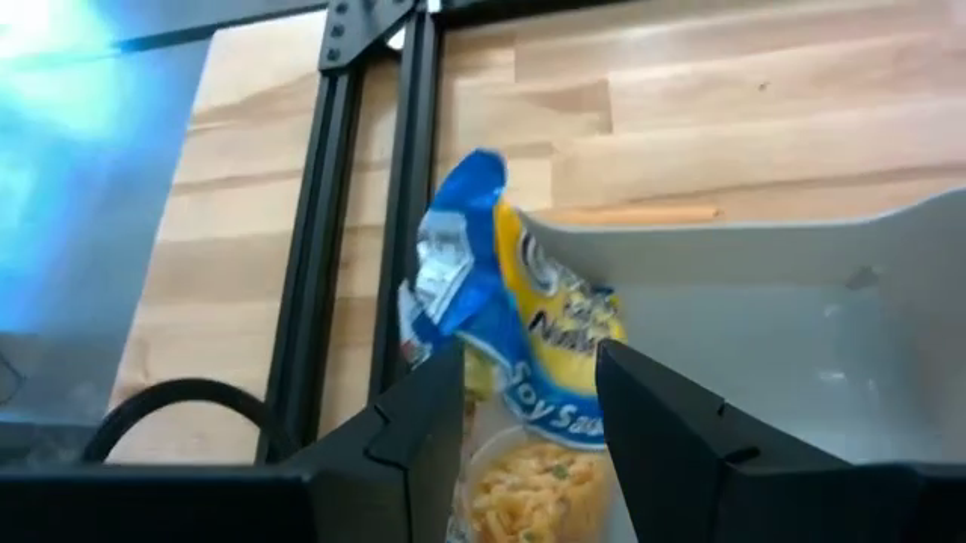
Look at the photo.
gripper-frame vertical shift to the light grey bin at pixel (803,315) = 35mm down.
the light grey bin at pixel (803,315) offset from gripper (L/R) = 130mm right.
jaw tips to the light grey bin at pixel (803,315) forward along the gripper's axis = 100mm.
